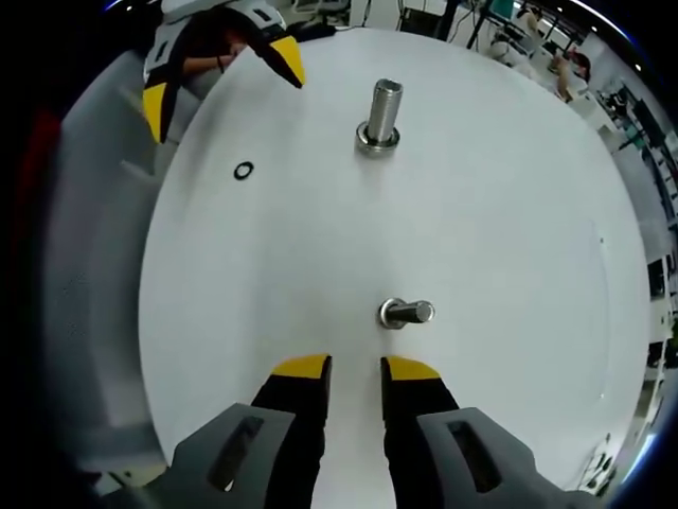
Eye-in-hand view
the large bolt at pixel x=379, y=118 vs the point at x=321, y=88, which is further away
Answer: point at x=321, y=88
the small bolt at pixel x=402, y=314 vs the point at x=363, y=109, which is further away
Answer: point at x=363, y=109
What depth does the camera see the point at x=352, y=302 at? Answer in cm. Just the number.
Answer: 14.6
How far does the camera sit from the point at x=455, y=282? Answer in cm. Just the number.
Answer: 15.1
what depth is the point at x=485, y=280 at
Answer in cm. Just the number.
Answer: 15.2
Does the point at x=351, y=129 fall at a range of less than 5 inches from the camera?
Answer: nope
